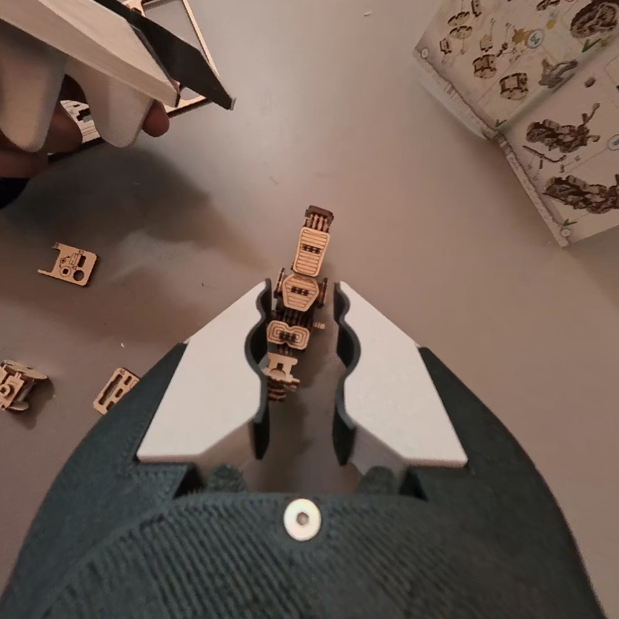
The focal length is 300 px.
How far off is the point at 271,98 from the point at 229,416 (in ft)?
0.74

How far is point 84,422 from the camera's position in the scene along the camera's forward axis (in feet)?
0.60

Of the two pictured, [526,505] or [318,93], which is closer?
[526,505]

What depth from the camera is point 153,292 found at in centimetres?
19.5

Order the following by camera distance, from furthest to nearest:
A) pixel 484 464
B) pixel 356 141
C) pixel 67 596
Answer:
1. pixel 356 141
2. pixel 484 464
3. pixel 67 596

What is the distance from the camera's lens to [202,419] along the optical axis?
70 millimetres

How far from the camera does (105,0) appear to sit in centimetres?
13.9

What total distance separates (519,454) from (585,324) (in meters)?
0.20

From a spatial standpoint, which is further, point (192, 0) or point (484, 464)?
point (192, 0)

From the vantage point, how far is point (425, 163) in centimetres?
21.4

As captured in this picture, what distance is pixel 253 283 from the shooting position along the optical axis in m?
0.20

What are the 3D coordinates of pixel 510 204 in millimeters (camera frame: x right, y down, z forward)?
(139, -73, 213)

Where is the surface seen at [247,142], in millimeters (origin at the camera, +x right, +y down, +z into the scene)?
(-44, -117, 210)

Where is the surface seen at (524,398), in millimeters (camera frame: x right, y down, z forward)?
(137, 57, 196)

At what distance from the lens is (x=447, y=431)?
0.07 m

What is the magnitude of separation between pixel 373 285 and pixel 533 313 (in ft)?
0.35

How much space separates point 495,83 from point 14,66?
24.5cm

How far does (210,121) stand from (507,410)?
0.28 m

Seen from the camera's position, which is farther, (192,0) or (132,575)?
(192,0)

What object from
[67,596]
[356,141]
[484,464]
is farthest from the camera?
[356,141]

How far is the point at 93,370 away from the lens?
0.19 m

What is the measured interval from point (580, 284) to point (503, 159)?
0.329ft

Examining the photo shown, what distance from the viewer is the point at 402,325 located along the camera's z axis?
0.655 feet
